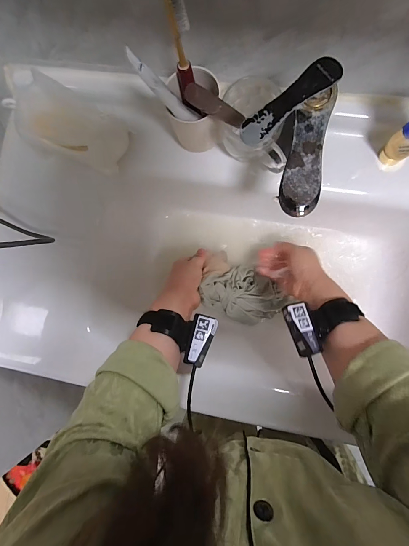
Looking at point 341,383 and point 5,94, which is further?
point 5,94

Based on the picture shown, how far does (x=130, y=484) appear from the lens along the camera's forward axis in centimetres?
24.9

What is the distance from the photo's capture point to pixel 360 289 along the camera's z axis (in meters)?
0.546

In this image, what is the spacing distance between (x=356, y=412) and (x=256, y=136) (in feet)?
1.028

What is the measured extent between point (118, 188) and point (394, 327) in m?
0.530

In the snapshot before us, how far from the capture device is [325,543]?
0.208m

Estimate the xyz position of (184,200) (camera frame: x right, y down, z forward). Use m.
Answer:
(-0.039, -0.137, 0.538)

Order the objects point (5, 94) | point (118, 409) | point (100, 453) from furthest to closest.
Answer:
point (5, 94), point (118, 409), point (100, 453)

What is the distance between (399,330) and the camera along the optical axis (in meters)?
0.491

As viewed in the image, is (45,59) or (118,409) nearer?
(118,409)

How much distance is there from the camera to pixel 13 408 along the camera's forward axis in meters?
0.599

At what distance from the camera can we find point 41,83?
385mm

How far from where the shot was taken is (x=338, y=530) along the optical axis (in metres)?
0.207

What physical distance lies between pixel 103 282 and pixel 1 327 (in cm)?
17.5

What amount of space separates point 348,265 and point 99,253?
46.5 cm

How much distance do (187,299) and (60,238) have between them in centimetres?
23.5

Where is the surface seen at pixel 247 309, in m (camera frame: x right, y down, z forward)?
(0.080, 0.069, 0.532)

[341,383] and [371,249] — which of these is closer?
[341,383]

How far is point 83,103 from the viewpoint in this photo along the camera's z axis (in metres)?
0.396

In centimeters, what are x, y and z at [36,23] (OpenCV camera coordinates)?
(-21.1, -31.2, 35.8)

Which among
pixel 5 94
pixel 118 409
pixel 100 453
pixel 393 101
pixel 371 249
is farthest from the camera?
pixel 371 249

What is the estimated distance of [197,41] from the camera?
0.343 metres

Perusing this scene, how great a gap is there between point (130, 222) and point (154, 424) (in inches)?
13.07
